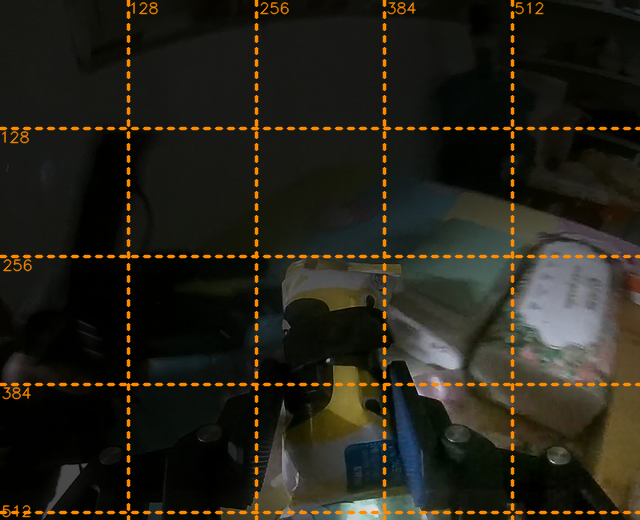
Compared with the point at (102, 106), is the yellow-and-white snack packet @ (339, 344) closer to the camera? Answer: Yes.
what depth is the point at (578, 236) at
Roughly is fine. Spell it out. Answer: Thirty centimetres.
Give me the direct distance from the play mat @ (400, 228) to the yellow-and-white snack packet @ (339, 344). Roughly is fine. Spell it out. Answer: Twenty-eight centimetres.
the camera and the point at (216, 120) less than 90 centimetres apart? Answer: Yes.
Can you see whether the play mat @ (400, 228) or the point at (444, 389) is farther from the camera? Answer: The play mat @ (400, 228).
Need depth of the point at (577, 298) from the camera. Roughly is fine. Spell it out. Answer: Seventeen centimetres.
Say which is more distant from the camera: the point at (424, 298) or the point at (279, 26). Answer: The point at (279, 26).
